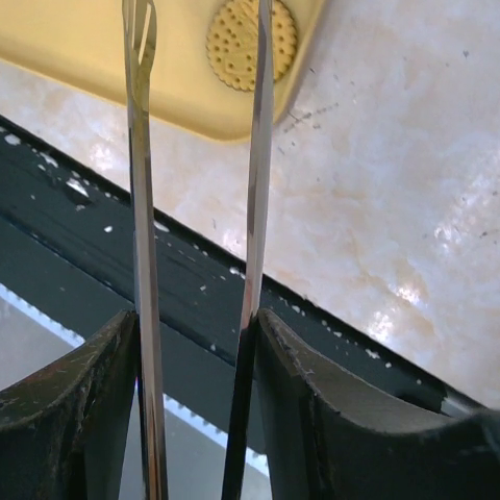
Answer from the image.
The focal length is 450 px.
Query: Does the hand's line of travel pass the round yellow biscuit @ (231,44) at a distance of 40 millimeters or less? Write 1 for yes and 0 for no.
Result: 1
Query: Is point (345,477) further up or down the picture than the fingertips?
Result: down
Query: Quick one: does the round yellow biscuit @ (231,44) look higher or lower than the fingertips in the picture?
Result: higher
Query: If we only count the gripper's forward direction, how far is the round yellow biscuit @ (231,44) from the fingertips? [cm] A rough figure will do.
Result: 16 centimeters
